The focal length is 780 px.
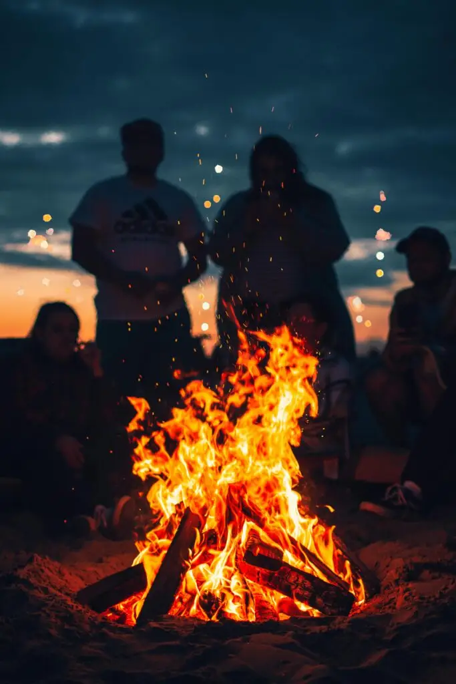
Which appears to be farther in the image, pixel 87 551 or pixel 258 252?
pixel 258 252

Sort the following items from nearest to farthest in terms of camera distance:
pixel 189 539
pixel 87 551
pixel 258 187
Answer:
1. pixel 189 539
2. pixel 87 551
3. pixel 258 187

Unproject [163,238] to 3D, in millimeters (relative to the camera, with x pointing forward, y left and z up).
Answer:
(6164, 508, 822)

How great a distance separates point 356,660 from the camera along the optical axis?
3.14 m

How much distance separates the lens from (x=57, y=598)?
3836 millimetres

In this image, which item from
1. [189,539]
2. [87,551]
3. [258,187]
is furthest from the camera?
[258,187]

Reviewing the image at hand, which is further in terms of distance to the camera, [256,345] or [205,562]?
[256,345]

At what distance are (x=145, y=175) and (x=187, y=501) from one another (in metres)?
2.92

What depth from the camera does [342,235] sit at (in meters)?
6.09

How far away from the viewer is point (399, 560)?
4.54m

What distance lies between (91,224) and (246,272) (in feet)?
4.15

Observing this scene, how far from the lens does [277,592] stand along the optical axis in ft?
13.3

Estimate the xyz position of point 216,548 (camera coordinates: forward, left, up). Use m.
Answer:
(4.16, 0.06, -1.10)

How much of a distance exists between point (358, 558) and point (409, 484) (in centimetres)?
119

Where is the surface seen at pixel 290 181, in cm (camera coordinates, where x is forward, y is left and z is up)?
(597, -48, 123)

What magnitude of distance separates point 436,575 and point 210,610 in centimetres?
126

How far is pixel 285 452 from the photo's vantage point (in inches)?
182

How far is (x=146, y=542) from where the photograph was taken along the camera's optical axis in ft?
14.6

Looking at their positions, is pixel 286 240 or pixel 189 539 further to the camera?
pixel 286 240

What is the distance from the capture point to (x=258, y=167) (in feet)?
19.2

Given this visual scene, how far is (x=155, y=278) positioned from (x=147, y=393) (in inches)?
35.4

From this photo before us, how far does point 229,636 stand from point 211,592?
21.9 inches

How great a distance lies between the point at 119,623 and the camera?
378cm
